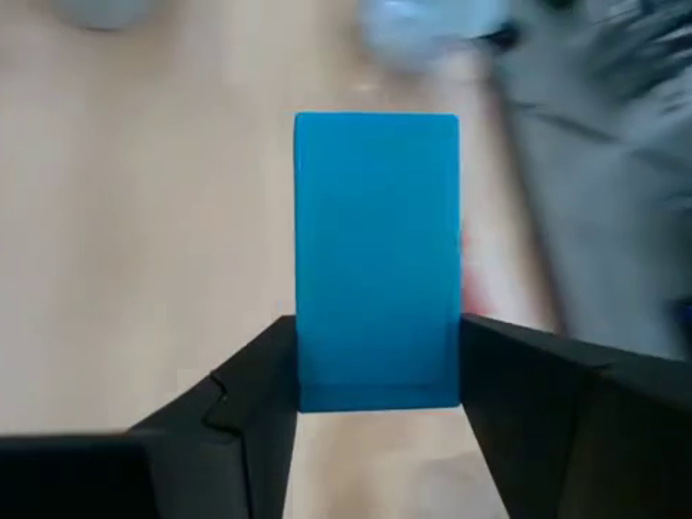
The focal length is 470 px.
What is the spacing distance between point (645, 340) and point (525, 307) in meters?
2.21

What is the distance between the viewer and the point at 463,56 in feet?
1.88

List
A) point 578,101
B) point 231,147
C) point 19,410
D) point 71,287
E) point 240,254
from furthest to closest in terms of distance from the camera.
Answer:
point 578,101 → point 231,147 → point 240,254 → point 71,287 → point 19,410

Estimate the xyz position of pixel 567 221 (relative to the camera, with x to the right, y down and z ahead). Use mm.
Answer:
(1051, -182, 2238)

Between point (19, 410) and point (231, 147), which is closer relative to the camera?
point (19, 410)

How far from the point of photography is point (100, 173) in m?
0.28

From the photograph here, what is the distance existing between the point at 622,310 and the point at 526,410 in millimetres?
2521

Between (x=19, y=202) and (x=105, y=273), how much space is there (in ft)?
0.20

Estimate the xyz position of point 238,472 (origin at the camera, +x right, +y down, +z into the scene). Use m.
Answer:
(-0.013, 0.027, 0.058)

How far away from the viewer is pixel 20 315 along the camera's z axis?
23.7cm

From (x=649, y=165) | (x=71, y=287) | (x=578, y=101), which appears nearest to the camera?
(x=71, y=287)

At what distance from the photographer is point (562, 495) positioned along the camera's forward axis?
6.4 centimetres

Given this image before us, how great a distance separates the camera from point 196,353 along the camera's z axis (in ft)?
0.92

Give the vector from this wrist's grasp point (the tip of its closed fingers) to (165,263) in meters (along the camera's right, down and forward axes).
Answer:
(-0.121, -0.016, 0.179)

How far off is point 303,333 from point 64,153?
0.840 feet

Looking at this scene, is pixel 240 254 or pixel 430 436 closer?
pixel 240 254

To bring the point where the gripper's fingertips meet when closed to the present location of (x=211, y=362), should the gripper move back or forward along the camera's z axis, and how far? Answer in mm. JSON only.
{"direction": "forward", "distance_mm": 173}

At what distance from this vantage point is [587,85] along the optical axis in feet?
9.81

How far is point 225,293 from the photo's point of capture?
0.30 m

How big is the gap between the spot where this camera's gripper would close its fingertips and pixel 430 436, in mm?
275

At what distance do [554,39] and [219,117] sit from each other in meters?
3.27

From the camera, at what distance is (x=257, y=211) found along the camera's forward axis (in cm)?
33.8

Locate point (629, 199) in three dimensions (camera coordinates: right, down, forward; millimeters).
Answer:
(1624, -344, 2698)

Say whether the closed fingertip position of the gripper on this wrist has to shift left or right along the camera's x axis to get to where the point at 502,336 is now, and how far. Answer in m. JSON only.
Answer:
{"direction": "right", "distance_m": 0.019}

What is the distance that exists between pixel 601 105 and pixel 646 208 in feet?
2.40

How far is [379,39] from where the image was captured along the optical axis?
1.486 feet

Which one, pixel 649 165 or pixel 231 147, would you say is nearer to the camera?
pixel 231 147
